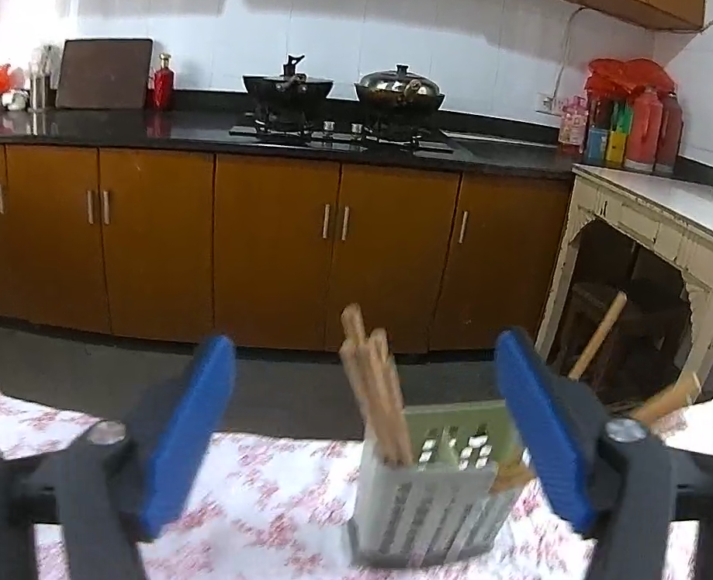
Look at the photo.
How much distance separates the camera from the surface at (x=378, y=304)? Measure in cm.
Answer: About 161.0 centimeters
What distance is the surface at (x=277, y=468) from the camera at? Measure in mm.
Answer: About 457 millimeters
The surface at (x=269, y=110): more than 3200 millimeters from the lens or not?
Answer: No
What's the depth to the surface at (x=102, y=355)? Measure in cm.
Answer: About 151.8 centimeters
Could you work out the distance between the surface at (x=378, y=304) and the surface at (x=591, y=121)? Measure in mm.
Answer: About 1264 millimeters
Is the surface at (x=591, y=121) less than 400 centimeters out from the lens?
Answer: Yes
